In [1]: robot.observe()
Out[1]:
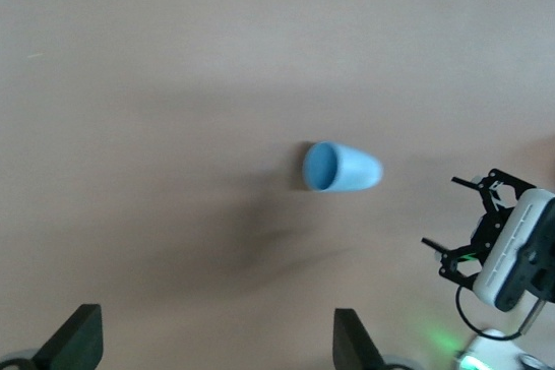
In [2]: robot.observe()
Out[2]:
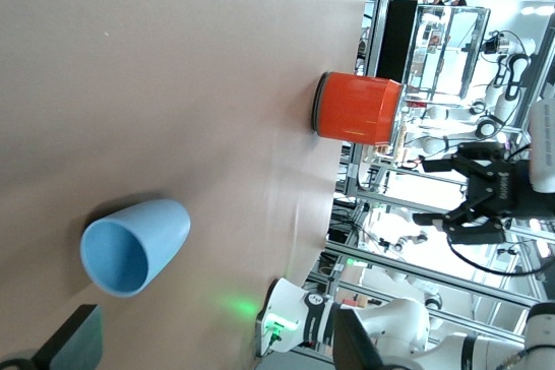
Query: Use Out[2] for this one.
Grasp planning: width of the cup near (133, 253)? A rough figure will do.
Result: approximately 75 mm
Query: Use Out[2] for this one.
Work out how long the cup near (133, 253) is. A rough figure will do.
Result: approximately 121 mm
